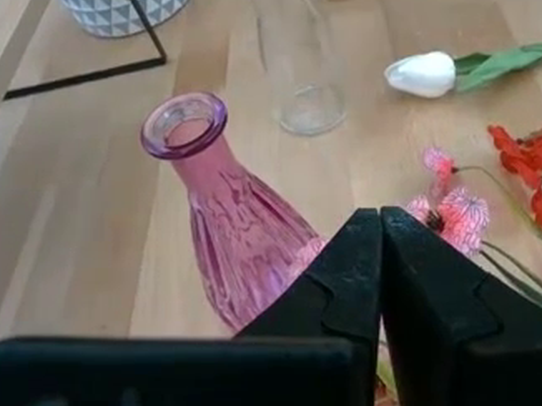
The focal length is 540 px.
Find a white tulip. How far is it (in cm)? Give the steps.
Location: (423, 75)
Edges: (384, 74), (454, 74)
Apparent size = 454 − 384 = 70 px
True size ≈ 4.9 cm
Depth = focal length × true size / apparent size = 540 × 4.9 / 70 = 37.8 cm
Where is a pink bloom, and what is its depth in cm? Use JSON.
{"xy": [459, 218], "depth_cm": 21.6}
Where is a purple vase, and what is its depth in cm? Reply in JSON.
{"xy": [251, 235], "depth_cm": 25.0}
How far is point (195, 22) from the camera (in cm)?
53.5
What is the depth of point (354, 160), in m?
0.375
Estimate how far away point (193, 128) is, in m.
0.212
